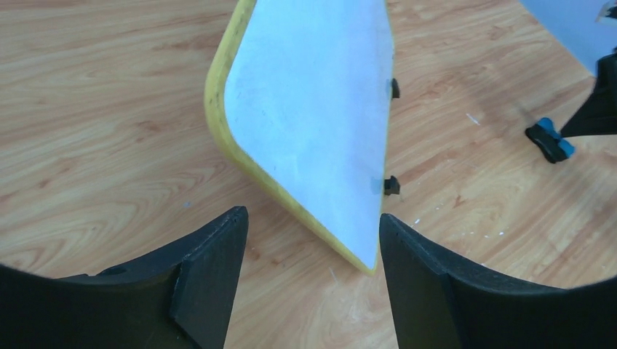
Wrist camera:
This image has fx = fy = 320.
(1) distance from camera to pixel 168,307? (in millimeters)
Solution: ~70mm
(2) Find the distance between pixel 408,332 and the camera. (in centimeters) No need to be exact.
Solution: ~10cm
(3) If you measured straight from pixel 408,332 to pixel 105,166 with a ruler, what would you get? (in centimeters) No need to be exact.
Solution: ~34cm
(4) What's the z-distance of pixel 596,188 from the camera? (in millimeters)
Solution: ~501mm
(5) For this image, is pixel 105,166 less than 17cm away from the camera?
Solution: nope
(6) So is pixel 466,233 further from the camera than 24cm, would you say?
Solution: yep
